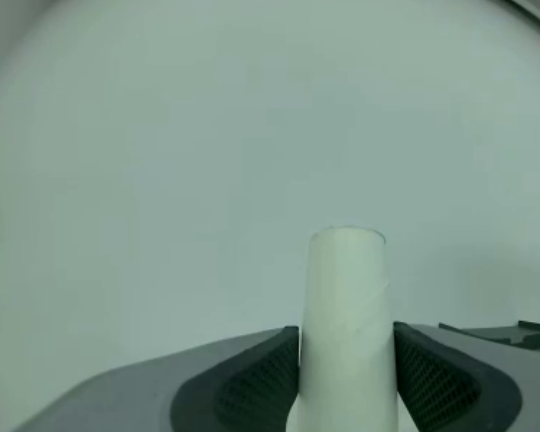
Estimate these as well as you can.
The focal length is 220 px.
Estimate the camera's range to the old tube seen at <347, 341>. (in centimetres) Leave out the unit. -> 9.0
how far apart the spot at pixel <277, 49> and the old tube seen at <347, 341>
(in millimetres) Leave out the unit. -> 475
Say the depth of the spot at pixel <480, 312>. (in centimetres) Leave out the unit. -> 20.2
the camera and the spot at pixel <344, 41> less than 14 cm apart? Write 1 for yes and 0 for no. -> 0
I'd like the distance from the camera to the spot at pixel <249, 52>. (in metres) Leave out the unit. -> 0.381
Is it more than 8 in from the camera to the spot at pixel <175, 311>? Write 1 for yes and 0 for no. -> 1
